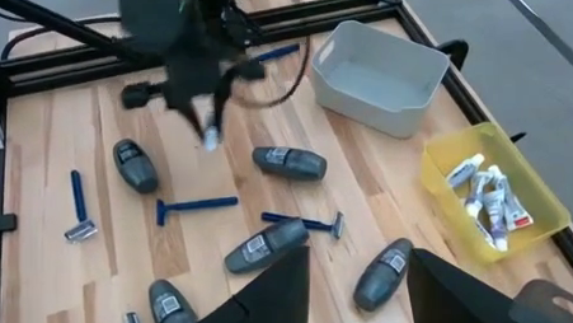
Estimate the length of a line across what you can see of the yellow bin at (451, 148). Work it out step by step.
True size ~ 14.6 cm
Edge pixels: (448, 225), (526, 161)
Size in pixels = sqrt((526 - 448)**2 + (225 - 161)**2) = 101 px
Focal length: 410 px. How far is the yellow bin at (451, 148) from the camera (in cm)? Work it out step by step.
Depth = focal length * true size / size in pixels = 410 * 14.6 / 101 = 59.3 cm
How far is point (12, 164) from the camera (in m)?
0.624
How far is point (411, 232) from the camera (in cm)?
58.9
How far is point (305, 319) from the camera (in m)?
0.095
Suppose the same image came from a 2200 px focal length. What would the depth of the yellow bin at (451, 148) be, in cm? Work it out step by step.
Depth = focal length * true size / size in pixels = 2200 * 14.6 / 101 = 318.0 cm
